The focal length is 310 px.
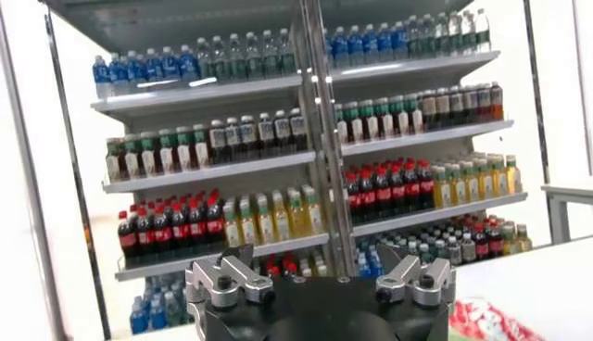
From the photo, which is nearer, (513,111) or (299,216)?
(299,216)

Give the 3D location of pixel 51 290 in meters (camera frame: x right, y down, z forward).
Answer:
(-1.407, 0.659, 1.737)

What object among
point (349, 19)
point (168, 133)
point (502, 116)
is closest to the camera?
point (168, 133)

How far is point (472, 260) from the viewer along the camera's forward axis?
1404 mm

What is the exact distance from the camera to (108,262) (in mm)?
1714

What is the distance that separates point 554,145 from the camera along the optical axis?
2.093m

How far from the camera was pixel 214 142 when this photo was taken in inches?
50.81

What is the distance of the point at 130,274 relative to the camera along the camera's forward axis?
1.223m

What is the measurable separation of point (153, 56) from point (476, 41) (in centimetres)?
148.8

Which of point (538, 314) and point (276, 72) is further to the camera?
point (276, 72)

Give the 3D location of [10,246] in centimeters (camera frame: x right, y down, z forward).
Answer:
(-162.6, 40.6, 172.5)

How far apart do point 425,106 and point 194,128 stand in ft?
3.439

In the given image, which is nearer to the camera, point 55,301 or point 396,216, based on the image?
point 396,216

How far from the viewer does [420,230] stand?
5.280 ft

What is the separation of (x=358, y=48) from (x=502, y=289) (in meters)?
1.169

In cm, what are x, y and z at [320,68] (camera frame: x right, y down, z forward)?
(9.2, -41.9, 119.5)

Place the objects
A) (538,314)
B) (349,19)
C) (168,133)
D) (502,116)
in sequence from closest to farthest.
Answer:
(538,314) → (168,133) → (502,116) → (349,19)

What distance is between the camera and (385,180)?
1.375 m

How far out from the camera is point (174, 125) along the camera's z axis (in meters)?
1.576

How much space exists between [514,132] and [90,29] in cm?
249.4

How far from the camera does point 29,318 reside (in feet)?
5.758

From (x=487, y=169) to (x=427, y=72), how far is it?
55.1 centimetres

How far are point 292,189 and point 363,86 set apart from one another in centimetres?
68.8
